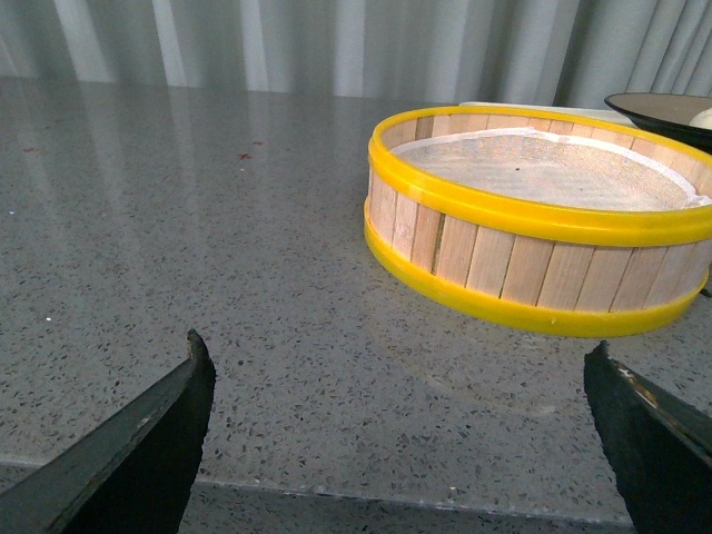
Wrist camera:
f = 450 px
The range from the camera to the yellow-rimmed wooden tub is 0.210 metres.
